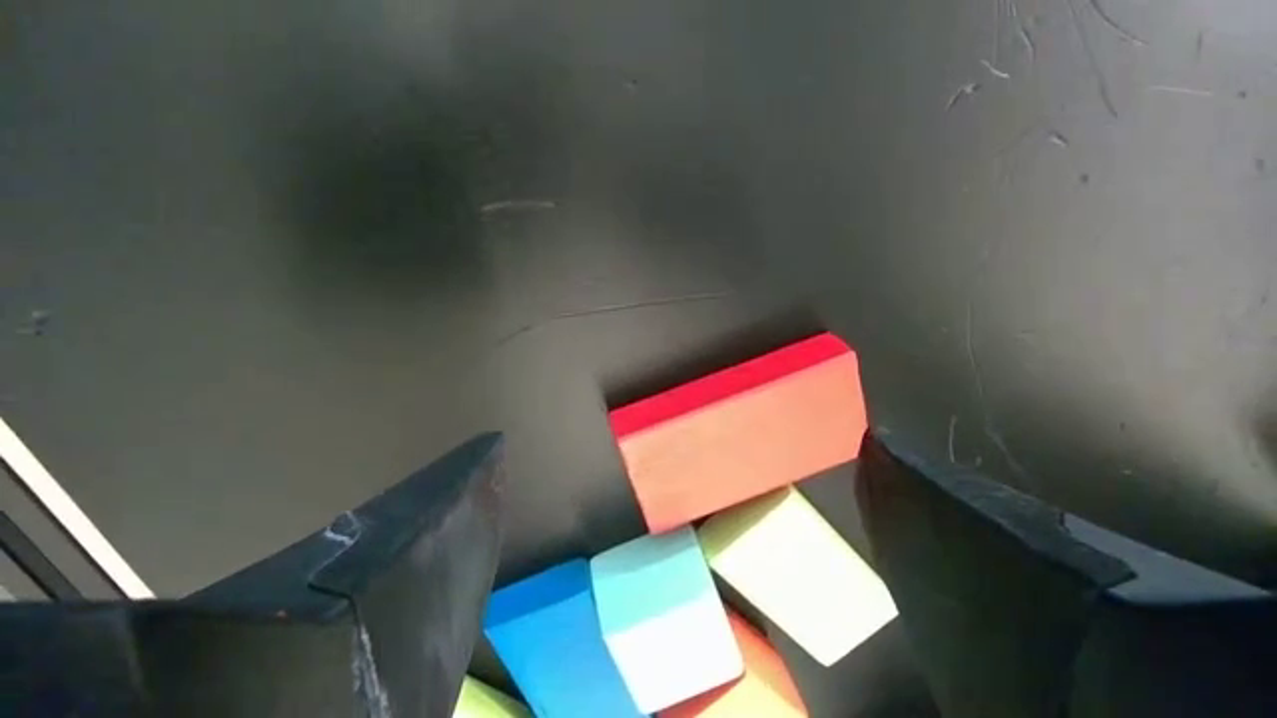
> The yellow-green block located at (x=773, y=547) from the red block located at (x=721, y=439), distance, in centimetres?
3.8
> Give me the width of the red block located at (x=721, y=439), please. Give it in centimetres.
3.2
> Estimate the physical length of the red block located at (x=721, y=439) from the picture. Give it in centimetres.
5.8
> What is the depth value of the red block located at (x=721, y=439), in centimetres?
15.5
